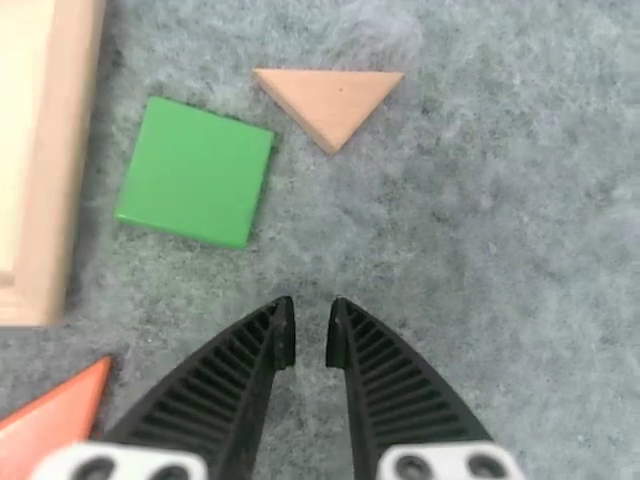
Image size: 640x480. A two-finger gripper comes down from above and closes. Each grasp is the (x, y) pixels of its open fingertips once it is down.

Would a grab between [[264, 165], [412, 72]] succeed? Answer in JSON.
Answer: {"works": false, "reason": "blocked"}

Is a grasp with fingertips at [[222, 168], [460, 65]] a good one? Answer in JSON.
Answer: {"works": false, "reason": "blocked"}

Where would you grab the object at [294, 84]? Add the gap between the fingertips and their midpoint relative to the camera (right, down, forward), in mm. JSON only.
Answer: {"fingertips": [[324, 40], [336, 191]], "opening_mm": 47, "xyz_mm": [0, -38, 138]}

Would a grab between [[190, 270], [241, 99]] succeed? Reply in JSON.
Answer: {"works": true}

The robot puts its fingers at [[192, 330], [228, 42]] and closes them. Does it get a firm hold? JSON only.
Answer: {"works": true}

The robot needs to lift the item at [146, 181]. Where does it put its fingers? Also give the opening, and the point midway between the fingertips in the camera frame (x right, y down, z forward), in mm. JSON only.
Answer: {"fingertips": [[139, 76], [259, 276]], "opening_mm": 64, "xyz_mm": [-36, -17, 126]}

